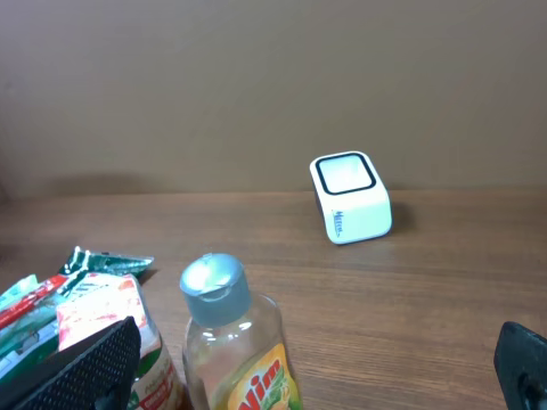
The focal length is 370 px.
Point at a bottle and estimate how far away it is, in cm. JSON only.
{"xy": [238, 370], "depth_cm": 18.6}
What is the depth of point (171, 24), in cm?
60.5
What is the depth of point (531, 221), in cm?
48.4
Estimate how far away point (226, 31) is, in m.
0.586
